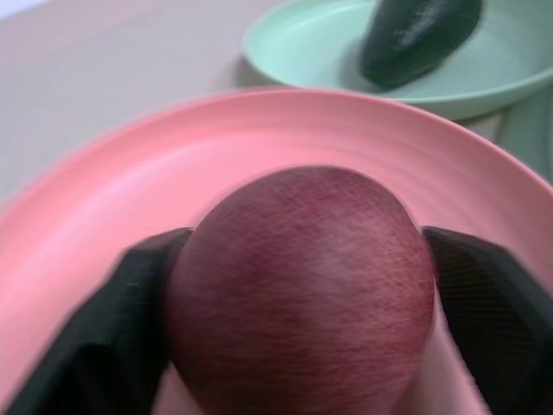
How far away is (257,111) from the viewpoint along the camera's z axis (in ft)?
0.540

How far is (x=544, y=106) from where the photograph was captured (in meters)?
0.162

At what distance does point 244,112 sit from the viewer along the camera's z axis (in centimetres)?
16.6

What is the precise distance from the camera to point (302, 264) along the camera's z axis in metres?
0.061

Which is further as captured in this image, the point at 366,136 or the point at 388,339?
the point at 366,136

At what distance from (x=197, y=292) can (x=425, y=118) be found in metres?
0.114

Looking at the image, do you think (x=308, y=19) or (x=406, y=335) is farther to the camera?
(x=308, y=19)

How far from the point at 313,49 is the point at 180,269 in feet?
0.702

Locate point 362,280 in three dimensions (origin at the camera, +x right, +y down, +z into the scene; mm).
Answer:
(16, 13, 62)

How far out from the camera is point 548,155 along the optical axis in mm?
143

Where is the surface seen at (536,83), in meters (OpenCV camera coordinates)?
(0.122, -0.060, 0.158)

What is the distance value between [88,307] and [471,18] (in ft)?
0.708

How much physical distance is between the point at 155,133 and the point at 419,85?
144mm

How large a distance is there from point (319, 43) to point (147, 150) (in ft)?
0.502

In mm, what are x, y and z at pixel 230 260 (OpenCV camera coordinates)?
(-9, 10, 64)

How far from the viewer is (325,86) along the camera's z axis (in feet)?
0.667

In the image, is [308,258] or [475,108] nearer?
[308,258]

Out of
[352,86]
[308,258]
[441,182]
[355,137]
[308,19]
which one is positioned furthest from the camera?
[308,19]

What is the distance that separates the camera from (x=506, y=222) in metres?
0.109

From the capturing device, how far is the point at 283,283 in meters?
0.061

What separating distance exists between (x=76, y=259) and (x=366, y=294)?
0.395 ft

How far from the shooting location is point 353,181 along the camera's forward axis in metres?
0.075

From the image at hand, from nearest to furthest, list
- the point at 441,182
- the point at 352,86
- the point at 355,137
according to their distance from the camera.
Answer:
the point at 441,182, the point at 355,137, the point at 352,86
